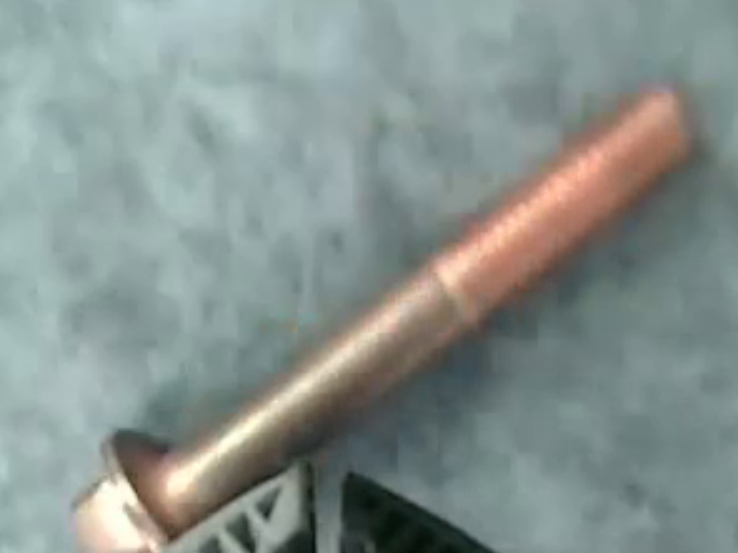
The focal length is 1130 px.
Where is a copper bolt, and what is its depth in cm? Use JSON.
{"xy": [156, 491], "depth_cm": 12.5}
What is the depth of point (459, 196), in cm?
12.6
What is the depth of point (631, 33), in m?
0.121
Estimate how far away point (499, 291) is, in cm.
12.2
